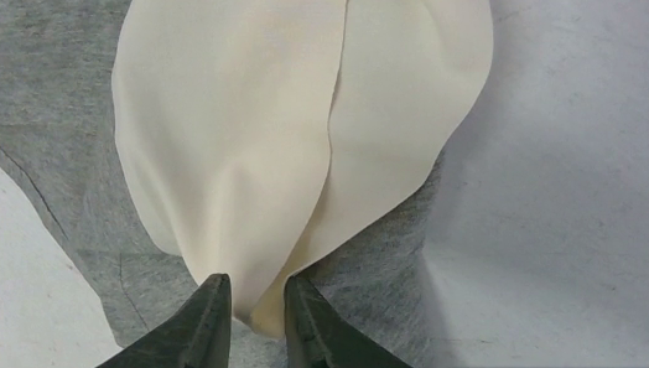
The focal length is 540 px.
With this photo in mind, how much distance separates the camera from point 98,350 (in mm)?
261

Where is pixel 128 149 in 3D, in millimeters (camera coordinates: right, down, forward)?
(-60, -11, 159)

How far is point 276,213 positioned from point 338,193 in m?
0.02

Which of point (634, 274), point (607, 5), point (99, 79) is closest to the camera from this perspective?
point (607, 5)

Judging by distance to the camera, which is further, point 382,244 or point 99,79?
point 99,79

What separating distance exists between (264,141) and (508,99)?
2.53 inches

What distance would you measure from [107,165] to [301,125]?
92 mm

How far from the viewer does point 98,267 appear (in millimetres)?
223

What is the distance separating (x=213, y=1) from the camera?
0.14 meters

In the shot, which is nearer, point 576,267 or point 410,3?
point 410,3

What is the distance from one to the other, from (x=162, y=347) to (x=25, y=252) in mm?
200

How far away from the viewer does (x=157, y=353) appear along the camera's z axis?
0.09 metres

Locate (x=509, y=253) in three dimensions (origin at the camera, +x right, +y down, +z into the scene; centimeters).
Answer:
(5.3, 2.1, 16.2)

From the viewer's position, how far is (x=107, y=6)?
174 mm

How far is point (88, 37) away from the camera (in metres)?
0.18

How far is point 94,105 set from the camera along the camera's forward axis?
19.3 centimetres

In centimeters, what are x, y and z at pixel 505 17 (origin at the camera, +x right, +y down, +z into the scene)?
(4.3, -4.0, 13.7)

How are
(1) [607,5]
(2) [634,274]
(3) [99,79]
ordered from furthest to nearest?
(3) [99,79]
(2) [634,274]
(1) [607,5]

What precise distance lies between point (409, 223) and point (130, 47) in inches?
3.67

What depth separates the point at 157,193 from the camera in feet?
0.53

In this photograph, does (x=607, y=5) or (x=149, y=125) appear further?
(x=149, y=125)

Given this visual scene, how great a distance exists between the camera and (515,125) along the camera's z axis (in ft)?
0.48

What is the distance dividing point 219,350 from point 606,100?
0.358 feet
